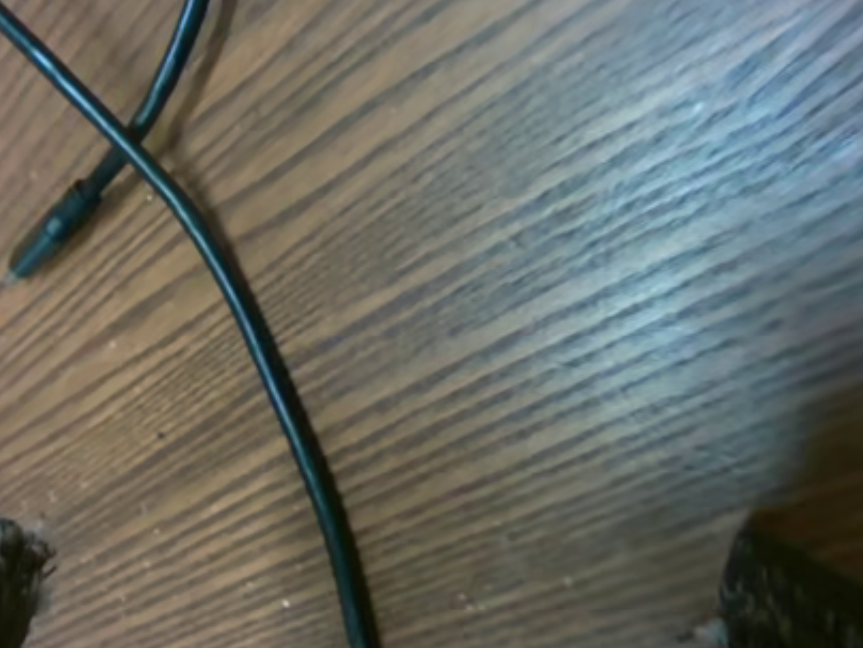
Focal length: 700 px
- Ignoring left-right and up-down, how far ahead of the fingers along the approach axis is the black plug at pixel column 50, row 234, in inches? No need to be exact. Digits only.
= 4
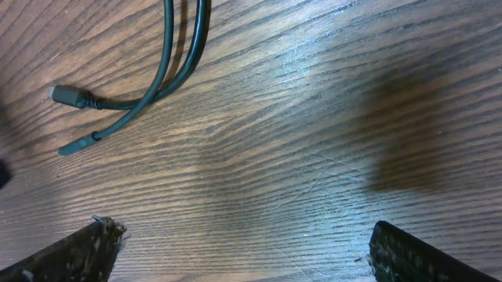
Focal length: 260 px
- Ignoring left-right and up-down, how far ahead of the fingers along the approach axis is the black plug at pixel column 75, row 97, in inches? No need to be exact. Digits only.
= 3
